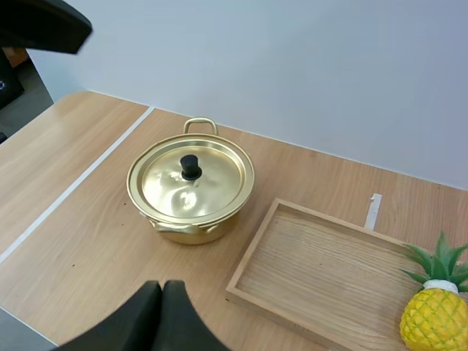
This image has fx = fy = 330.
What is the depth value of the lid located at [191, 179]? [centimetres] Roughly 42.6cm.
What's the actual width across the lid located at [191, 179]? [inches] Best guess: 6.6in.
